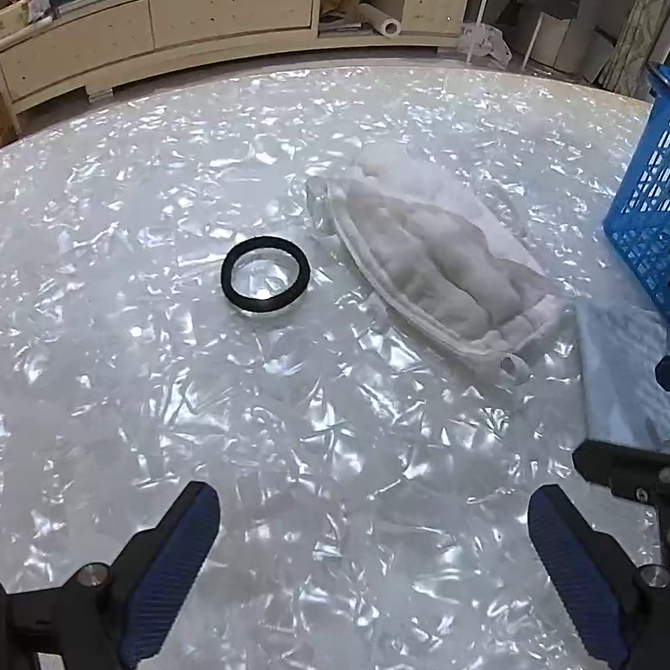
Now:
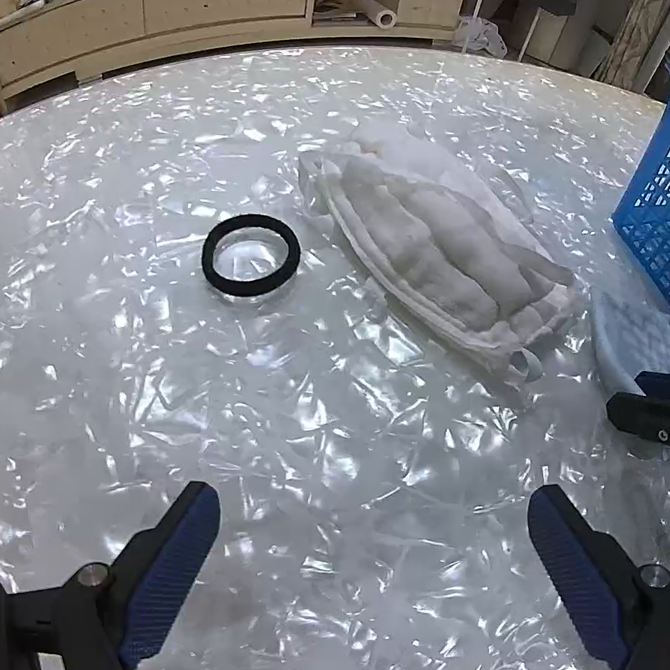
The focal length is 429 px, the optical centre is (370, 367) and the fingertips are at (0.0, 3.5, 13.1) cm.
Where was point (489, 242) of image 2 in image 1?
[480, 257]
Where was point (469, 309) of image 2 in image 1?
[463, 320]
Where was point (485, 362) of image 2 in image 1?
[477, 368]
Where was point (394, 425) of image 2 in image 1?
[395, 425]
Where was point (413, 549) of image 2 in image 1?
[413, 535]
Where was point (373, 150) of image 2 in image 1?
[374, 173]
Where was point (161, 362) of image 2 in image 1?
[187, 372]
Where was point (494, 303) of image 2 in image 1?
[485, 313]
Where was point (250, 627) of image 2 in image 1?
[266, 604]
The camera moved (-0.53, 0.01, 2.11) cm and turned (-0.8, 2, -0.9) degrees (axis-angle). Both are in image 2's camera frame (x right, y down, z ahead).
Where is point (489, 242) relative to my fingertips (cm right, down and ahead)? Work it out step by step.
Same point in image 1: (480, 257)
Lens distortion: small
With the camera's turn undone = (480, 257) rotated by (0.8, -2, 0.9) degrees = (466, 253)
Shift in x = 466 - 489 = -23 px
Pixels from centre = 466 - 370 = 96 px
Depth = (focal length · move right - pixels from centre · move ahead) / shift = (429 · (-0.53) - 96 · 2.11) / (-23) = (-227.37 - 202.56) / (-23) = -429.93 / (-23) = 18.7 cm
Right of the camera ≈ 5.5 cm
Down from the camera ≈ -5.8 cm
Offset = (right, down, depth) - fingertips = (5.5, -5.8, 18.7) - (0.0, 3.5, 13.1) = (5.5, -9.3, 5.6) cm
Between the fingers? no
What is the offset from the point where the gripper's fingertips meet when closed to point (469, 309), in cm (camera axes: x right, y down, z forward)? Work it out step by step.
Same point in image 1: (463, 320)
Lens distortion: small
With the camera's turn undone = (463, 320) rotated by (0.8, -2, 0.9) degrees = (448, 316)
Shift in x = 448 - 469 = -21 px
Pixels from centre = 448 - 370 = 78 px
Depth = (focal length · move right - pixels from centre · move ahead) / shift = (429 · (-0.53) - 78 · 2.11) / (-21) = (-227.37 - 164.58) / (-21) = -391.95 / (-21) = 18.7 cm
Right of the camera ≈ 4.5 cm
Down from the camera ≈ -2.6 cm
Offset = (right, down, depth) - fingertips = (4.5, -2.6, 18.7) - (0.0, 3.5, 13.1) = (4.5, -6.1, 5.6) cm
Between the fingers? no
